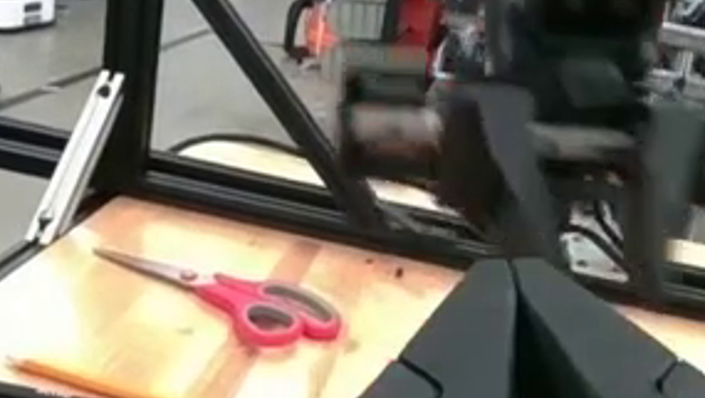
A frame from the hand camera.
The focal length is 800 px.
Question: Based on this photo, what's the distance between the spot at (x=461, y=100) and the spot at (x=288, y=117) (centimeters)? Answer in a sentence.
Answer: The real-world distance between the spot at (x=461, y=100) and the spot at (x=288, y=117) is approximately 39 cm.

Question: I'd like the distance from the camera to the spot at (x=95, y=273). In centimeters, please. Answer in a sentence.
Answer: The estimated depth of the spot at (x=95, y=273) from the camera is 58 cm.

Question: Which is the far one, the spot at (x=419, y=142) or the spot at (x=288, y=117)? Answer in a sentence.
Answer: Checking the spot at (x=419, y=142) against the spot at (x=288, y=117), the farther from the camera turns out to be the spot at (x=288, y=117).

Question: Find the distance between the spot at (x=436, y=166) and the camera. In centimeters, please. Answer in a sentence.
Answer: The distance from the camera to the spot at (x=436, y=166) is 30 cm.

Question: Does the spot at (x=585, y=349) lie farther from the camera than the spot at (x=461, y=100)?
Answer: No.

